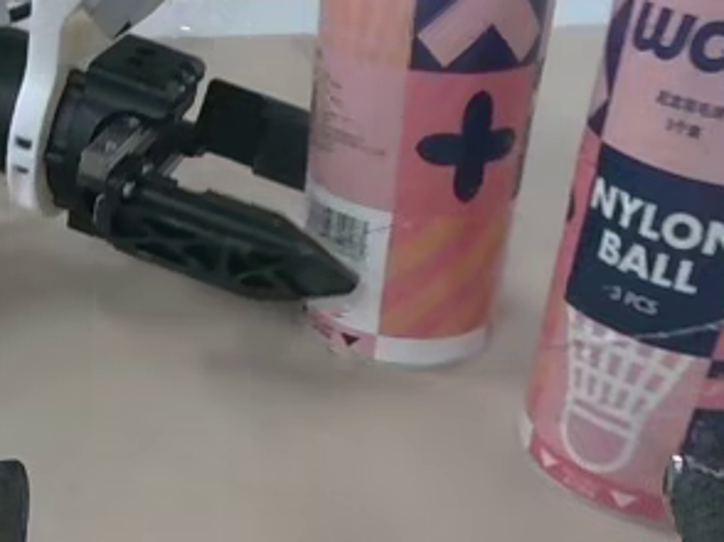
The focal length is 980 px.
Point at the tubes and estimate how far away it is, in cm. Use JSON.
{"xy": [437, 99], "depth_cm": 26.1}
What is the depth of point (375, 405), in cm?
28.6
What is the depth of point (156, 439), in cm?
26.7
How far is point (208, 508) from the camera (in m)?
0.24
